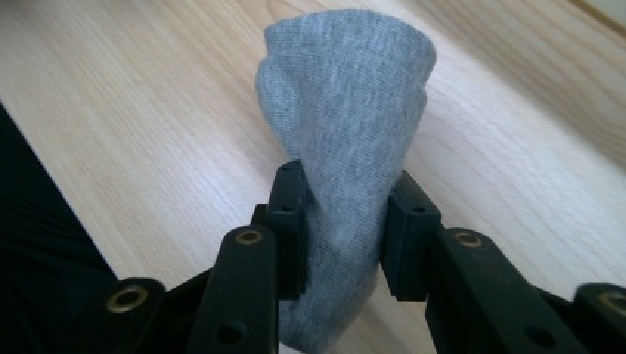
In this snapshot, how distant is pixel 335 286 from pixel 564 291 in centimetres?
9.1

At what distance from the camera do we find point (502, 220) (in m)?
0.12

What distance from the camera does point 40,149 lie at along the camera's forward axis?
0.529 ft

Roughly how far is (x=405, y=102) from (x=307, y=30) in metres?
0.03

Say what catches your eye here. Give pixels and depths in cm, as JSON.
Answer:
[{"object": "grey sock", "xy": [347, 117], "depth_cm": 7.9}]

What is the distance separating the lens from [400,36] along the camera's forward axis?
7.7cm

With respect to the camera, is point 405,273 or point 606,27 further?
point 606,27

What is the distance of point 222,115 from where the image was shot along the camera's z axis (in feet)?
0.49

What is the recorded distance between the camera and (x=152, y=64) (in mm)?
159

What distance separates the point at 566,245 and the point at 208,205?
14.2 cm

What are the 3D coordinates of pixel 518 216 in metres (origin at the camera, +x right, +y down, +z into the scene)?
(0.079, 0.015, 0.121)

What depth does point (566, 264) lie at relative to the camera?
0.12m

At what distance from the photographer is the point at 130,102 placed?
15.7cm

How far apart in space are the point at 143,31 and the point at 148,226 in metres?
0.10

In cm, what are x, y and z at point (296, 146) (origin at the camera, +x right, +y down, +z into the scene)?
(-0.5, -0.9, 9.6)

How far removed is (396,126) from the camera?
80 millimetres

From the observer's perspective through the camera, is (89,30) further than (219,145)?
Yes
